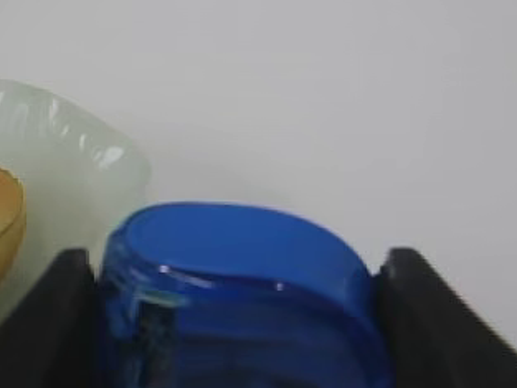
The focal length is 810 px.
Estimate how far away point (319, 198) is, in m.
0.355
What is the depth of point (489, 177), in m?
0.365
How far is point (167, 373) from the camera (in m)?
0.104
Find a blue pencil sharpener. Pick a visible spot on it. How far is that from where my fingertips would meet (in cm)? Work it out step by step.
Where the fingertips would meet: at (233, 270), depth ≈ 12.1 cm
Blue pencil sharpener: at (246, 372), depth ≈ 10.4 cm
Ahead = object depth − fingertip depth = 10.4 − 12.1 = -1.7 cm
Right of the fingertips ≈ 0.2 cm
Down from the fingertips ≈ 0.9 cm
Total distance = √(ahead² + right² + down²) = √((-1.7)² + 0.2² + 0.9²) = 1.9 cm
